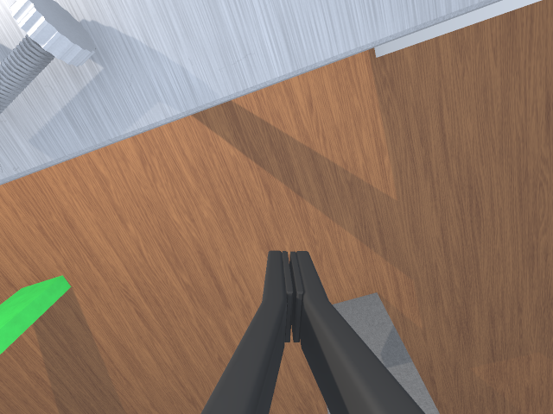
Seen from the camera, which is farther off, the bolt at column 50, row 36 or the spot at column 341, row 313? Answer in a sentence.
Depth comparison of the bolt at column 50, row 36 and the spot at column 341, row 313: the farther is the spot at column 341, row 313.
Not the pixel distance, the real one: how far is the spot at column 341, row 313 from the bolt at column 50, row 36? Answer in a sentence.
Measured in 3D, the distance from the spot at column 341, row 313 to the bolt at column 50, row 36 is 135.3 centimeters.
How far from the camera would you say the spot at column 38, row 316 is? Answer in a sentence.
The distance between the lens and the spot at column 38, row 316 is 113.0 centimeters.
Is the spot at column 217, row 19 nearer to the point the photo was taken from than the spot at column 411, row 180? (yes/no)
Yes.
Compute the depth of the spot at column 523, row 152 in camera coordinates. Answer in a sentence.
The spot at column 523, row 152 is at a depth of 110.2 centimeters.
Which of these two is further from the camera: the spot at column 207, row 33, the spot at column 515, row 363? Answer in a sentence.
From the camera's viewpoint, the farther of the spot at column 207, row 33 and the spot at column 515, row 363 is the spot at column 515, row 363.
If I drew a straight line from the spot at column 515, row 363 to the spot at column 523, row 152, how long would it be? Answer in a sentence.
From the spot at column 515, row 363 to the spot at column 523, row 152 it is 116.5 centimeters.
